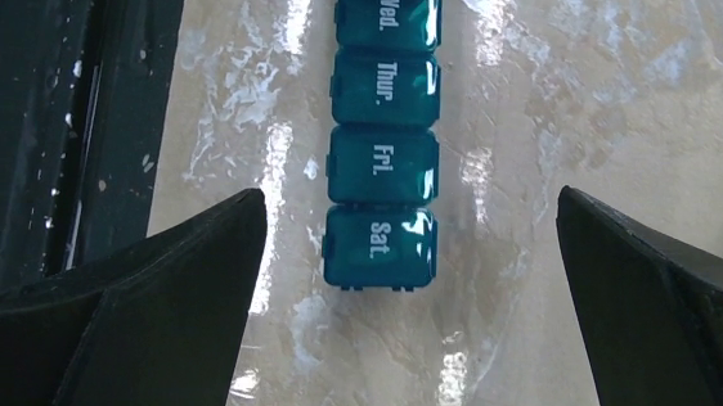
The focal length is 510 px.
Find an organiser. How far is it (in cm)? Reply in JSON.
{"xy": [386, 82], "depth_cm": 18.7}
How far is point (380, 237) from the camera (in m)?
0.178
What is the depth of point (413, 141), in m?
0.185
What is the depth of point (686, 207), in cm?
24.2
